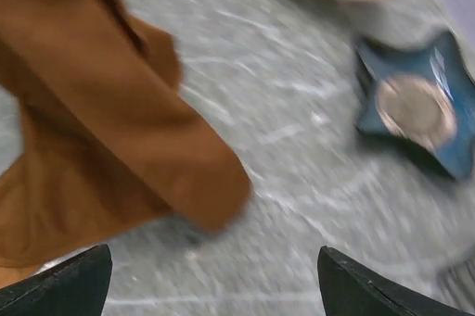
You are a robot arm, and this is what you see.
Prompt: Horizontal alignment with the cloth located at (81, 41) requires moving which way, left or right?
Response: Left for the cloth located at (81, 41).

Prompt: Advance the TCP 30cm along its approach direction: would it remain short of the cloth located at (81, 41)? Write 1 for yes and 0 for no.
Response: 0

